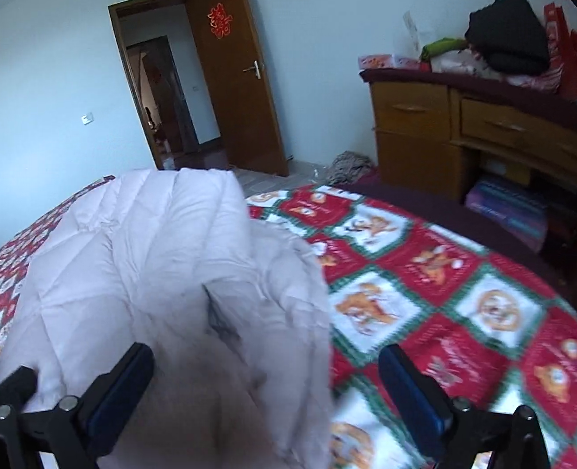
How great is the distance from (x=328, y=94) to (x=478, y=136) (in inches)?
50.64

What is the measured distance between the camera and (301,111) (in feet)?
6.234

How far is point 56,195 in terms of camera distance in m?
1.668

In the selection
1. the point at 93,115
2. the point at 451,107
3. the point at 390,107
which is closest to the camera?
the point at 451,107

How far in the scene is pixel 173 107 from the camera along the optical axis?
214.6 cm

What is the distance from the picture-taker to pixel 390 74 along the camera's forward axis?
66.2cm

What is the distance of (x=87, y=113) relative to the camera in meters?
1.631

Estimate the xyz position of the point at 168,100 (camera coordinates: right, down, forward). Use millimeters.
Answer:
(-1052, -1261, 2095)

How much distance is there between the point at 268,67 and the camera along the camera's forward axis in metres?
1.873

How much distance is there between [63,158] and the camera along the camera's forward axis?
1.620 metres

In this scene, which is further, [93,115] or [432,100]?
[93,115]

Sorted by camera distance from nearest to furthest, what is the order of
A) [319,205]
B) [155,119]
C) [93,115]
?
[319,205]
[93,115]
[155,119]

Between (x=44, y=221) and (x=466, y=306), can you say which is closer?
(x=466, y=306)

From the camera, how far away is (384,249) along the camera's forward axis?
28.8 cm

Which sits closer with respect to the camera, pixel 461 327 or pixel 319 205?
pixel 461 327

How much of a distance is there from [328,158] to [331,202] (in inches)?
64.54

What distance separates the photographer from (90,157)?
5.846 feet

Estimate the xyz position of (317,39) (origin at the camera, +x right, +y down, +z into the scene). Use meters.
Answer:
(0.216, -1.285, 1.443)

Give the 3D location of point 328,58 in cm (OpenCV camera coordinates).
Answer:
(27.6, -113.7, 147.0)

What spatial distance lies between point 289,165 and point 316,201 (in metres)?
1.934

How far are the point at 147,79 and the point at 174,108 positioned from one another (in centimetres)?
40.1

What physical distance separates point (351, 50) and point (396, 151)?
98.1 cm

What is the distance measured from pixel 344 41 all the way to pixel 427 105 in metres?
1.054
